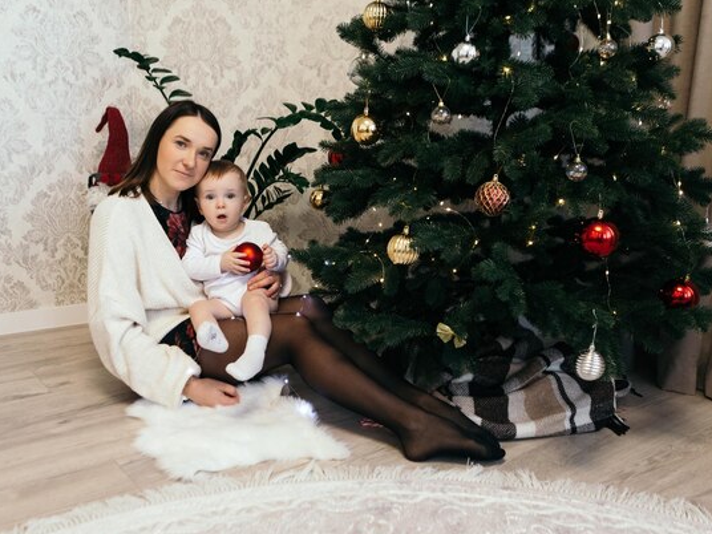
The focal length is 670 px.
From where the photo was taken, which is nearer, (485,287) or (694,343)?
(485,287)

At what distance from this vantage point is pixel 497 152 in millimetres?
1559

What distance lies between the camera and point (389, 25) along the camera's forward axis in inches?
67.9

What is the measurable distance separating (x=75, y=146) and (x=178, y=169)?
0.91 meters

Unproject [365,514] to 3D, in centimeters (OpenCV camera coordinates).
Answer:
(2, 51, 137)

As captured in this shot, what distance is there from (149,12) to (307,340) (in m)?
1.58

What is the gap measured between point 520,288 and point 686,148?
1.92 ft

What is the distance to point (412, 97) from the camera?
5.47 feet

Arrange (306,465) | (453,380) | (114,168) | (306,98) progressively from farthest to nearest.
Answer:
(306,98) > (114,168) > (453,380) > (306,465)

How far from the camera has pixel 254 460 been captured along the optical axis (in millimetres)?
1585

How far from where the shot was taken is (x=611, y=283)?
180cm

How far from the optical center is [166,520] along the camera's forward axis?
1347 mm

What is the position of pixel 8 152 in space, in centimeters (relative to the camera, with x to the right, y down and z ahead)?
(-128, -42, 249)

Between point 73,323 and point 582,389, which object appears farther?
point 73,323

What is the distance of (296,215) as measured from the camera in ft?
9.85

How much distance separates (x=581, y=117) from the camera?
5.02ft

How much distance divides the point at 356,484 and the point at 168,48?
1.94 metres

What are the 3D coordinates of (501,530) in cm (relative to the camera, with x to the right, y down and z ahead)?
(29, 52, 132)

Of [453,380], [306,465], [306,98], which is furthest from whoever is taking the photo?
[306,98]

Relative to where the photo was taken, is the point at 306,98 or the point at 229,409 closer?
the point at 229,409

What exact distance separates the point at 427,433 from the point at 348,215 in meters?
0.63

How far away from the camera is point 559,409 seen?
179cm

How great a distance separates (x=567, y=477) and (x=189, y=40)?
7.04ft
